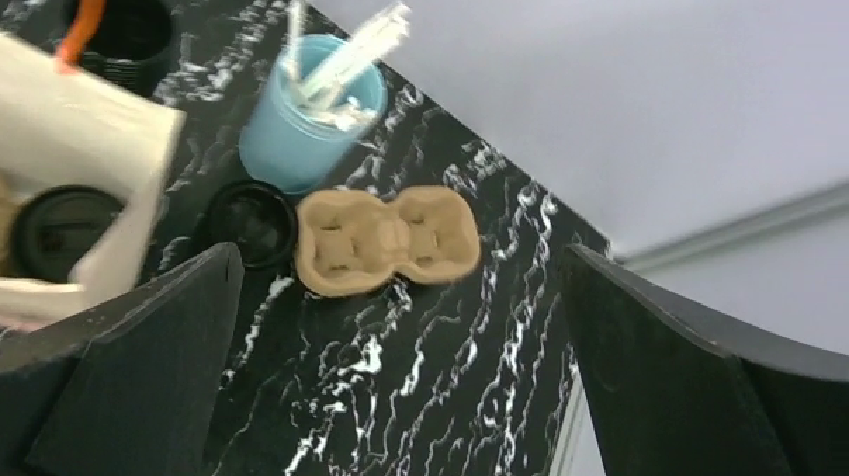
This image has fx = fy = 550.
From the end effector fingertips to the bag at 38,120 it is 33.3 cm.
